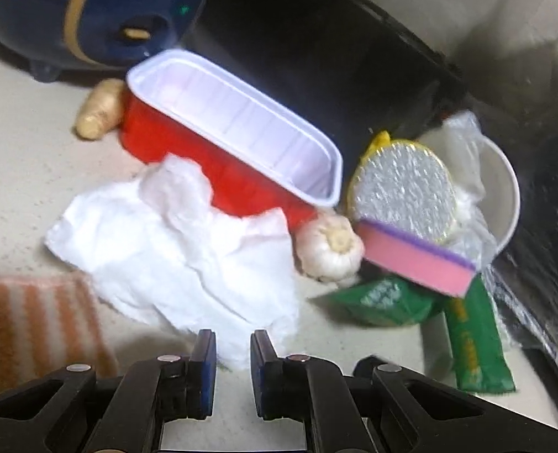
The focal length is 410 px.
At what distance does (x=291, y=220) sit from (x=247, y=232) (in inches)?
1.36

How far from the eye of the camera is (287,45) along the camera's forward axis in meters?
0.377

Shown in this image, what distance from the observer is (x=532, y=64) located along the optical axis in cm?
51.9

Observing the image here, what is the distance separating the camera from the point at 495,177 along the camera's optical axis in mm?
391

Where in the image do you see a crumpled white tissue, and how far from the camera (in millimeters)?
(185, 262), 240 millimeters

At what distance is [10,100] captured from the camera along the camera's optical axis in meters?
0.258

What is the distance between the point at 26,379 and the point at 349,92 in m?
0.343

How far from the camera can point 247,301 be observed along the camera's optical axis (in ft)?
0.847

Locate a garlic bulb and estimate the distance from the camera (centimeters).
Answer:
(331,248), 30.3 centimeters

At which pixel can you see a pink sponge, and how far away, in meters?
(417, 262), 0.315 meters

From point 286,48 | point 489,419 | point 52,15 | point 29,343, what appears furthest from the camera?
point 286,48

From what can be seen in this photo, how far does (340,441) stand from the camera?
6.5cm

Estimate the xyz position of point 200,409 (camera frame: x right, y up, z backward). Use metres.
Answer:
(-0.019, -0.046, -0.096)

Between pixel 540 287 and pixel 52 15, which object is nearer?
pixel 52 15

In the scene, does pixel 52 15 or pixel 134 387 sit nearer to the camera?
pixel 134 387

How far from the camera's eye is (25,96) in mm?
269

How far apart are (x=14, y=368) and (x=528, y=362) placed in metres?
0.559

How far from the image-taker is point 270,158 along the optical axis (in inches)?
14.74

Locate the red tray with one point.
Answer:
(229, 134)

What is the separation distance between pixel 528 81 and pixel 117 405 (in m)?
0.685

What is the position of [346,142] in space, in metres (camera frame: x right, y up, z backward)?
(0.066, 0.081, -0.391)
